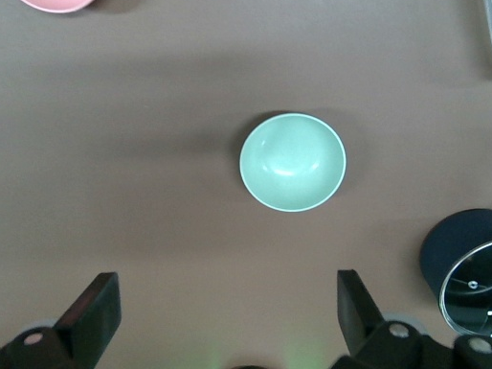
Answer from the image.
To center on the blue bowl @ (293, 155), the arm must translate right.
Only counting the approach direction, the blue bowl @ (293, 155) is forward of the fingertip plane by 35.7cm.
